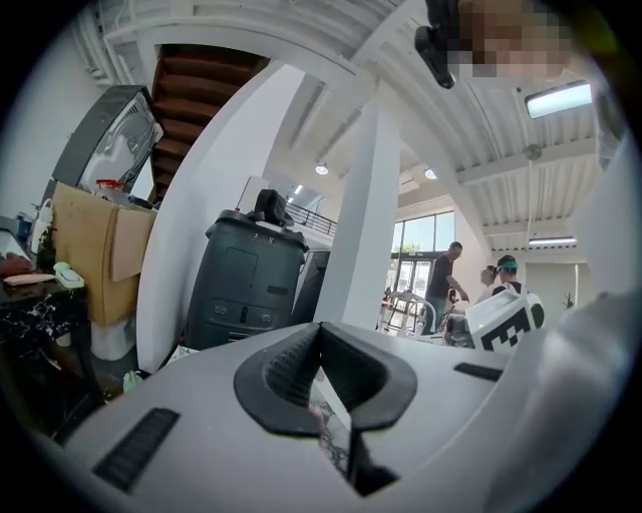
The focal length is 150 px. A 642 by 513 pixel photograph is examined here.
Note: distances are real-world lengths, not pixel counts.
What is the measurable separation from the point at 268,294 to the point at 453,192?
2544mm

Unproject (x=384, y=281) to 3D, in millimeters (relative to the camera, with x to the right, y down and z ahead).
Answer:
(302, 133, 657)

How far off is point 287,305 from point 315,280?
34.7cm

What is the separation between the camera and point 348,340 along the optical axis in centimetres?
8.0

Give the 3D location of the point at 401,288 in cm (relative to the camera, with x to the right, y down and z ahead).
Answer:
(353.1, 153.6, 589.2)

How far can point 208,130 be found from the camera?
531mm

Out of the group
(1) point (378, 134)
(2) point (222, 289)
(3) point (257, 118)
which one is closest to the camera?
(2) point (222, 289)

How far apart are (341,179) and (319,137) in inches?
77.83

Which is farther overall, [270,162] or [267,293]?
[270,162]

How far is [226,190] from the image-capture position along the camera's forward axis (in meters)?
1.073

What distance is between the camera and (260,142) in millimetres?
1513

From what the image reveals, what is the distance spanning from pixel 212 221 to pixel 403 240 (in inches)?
283.38

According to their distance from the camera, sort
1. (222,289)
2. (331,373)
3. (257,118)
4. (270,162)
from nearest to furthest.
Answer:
(331,373)
(222,289)
(257,118)
(270,162)

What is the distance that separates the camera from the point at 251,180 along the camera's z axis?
184.9 centimetres

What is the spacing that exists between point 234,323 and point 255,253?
36.2 centimetres

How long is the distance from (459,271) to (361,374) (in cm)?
580.2

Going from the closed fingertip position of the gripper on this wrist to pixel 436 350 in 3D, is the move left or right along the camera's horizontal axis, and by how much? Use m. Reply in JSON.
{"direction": "right", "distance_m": 0.052}

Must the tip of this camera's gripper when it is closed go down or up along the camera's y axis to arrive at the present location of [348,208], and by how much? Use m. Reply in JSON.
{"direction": "up", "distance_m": 0.281}

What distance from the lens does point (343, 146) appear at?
4.748 m

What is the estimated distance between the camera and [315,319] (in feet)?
2.438

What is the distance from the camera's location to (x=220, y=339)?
0.605 meters

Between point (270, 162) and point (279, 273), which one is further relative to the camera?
point (270, 162)

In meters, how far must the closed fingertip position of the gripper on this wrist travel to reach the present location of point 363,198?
0.660

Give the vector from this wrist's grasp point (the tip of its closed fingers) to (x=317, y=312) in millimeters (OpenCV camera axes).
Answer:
(-16, 257, 639)

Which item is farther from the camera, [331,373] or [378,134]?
[378,134]

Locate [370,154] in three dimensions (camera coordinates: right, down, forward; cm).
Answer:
(27.6, -52.2, 70.3)

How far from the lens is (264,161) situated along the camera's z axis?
260.1cm
